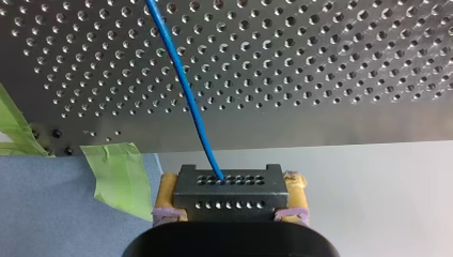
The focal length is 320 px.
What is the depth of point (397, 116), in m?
0.35
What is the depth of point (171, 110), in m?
0.35
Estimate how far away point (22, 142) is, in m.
0.39
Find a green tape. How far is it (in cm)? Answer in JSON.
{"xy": [123, 187], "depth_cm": 42.6}
